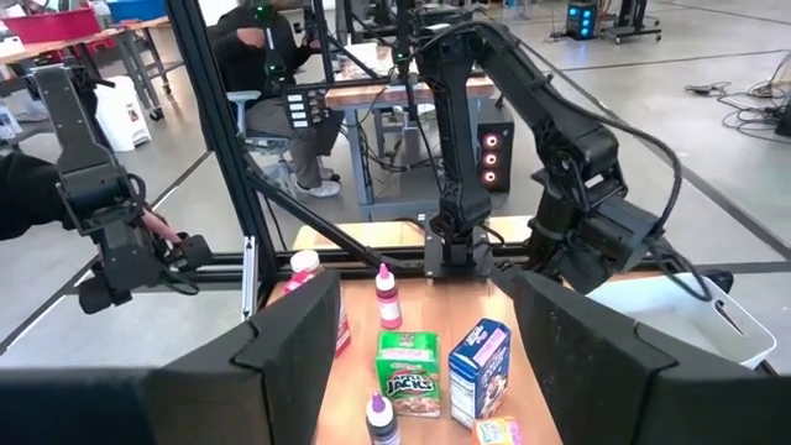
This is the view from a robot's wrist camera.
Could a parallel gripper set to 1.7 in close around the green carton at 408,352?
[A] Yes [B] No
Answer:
[B] No
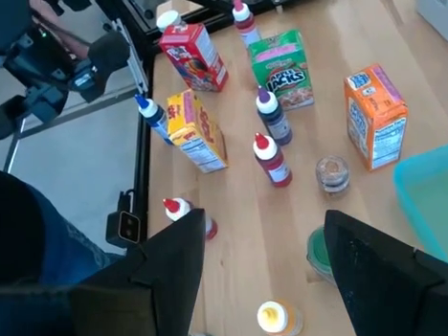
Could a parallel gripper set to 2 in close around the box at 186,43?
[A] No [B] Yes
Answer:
[A] No
